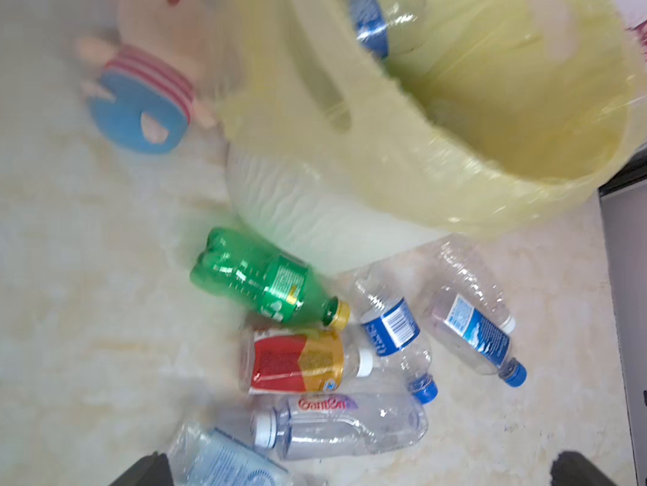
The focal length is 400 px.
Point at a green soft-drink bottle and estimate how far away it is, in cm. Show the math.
Location: (244, 269)
Edges: (202, 253), (349, 316)
Size in pixels = sqrt((349 - 202)^2 + (316 - 253)^2) = 160 px
Actual size: about 15.7 cm
Distance = focal length * actual size / size in pixels = 400 * 15.7 / 160 = 39.2 cm
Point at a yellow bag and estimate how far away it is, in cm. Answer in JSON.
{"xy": [533, 86], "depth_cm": 36.2}
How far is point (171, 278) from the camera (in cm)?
39.8
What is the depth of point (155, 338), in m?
0.379
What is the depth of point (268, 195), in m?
0.345
